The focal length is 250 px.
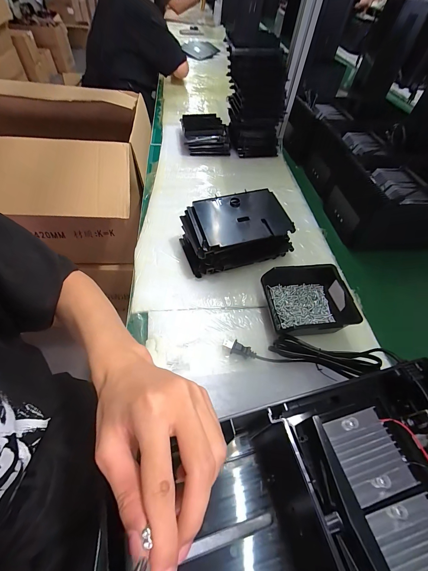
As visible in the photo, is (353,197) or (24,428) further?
(353,197)

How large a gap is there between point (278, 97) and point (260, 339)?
67.3cm

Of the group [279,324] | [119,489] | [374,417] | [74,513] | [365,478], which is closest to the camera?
[119,489]

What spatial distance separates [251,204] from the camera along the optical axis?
1.631 feet

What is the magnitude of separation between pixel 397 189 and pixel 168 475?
26.57 inches

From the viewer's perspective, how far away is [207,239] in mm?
445

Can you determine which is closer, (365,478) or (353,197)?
(365,478)

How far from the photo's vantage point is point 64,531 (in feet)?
1.006

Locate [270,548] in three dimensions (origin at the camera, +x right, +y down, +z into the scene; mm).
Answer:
(62, 290, 279)

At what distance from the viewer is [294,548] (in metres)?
0.278

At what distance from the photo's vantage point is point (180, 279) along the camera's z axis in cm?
49.8

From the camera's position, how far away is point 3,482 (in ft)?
0.818

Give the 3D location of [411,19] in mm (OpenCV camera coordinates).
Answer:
(837, -1127, 1070)

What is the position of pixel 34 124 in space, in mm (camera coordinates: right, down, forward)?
(-624, -556, 875)

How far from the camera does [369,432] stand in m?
0.250

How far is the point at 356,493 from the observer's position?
0.720 ft

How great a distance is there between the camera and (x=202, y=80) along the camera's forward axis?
1.230 metres

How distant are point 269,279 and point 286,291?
1.61 inches

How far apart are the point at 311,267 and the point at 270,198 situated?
0.170 metres

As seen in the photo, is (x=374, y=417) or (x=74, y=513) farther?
(x=74, y=513)

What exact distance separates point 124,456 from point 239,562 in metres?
0.237

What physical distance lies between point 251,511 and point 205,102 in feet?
4.203

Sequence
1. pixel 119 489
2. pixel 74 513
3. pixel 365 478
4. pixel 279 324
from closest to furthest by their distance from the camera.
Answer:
pixel 119 489
pixel 365 478
pixel 74 513
pixel 279 324
